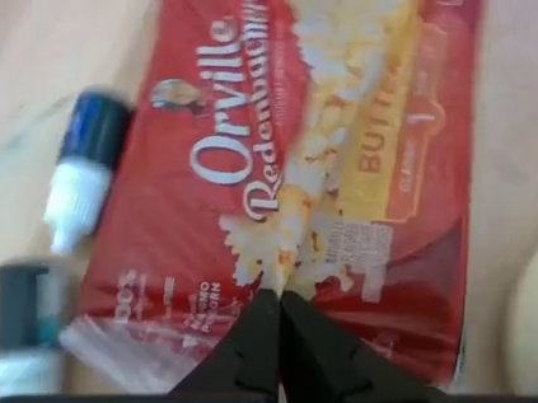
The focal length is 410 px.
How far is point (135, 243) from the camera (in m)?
0.110
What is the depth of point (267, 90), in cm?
11.5
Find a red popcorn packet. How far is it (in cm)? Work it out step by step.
Pixel: (290, 190)
Edge pixels: (111, 196), (468, 196)
Size in the image = 468 - 111 = 357 px
Physical size ~ 9.6 cm
Depth = focal length * physical size / size in the image = 410 * 9.6 / 357 = 11.0 cm
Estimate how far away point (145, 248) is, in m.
0.110
